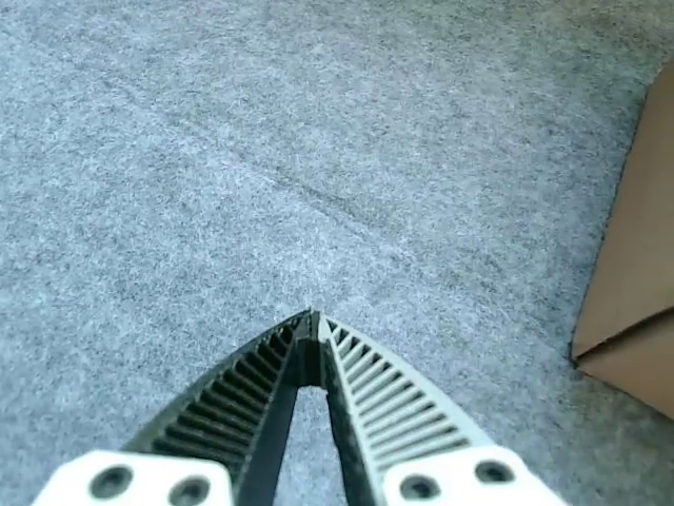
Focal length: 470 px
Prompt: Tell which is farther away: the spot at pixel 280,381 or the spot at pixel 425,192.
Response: the spot at pixel 425,192

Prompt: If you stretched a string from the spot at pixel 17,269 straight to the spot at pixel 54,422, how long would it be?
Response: 5.7 centimetres

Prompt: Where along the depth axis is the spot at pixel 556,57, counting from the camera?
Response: 25.0 centimetres

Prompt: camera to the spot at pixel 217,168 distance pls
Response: 19.6 centimetres

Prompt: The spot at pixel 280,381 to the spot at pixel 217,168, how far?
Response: 11.6 centimetres

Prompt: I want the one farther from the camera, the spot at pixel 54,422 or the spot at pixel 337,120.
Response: the spot at pixel 337,120

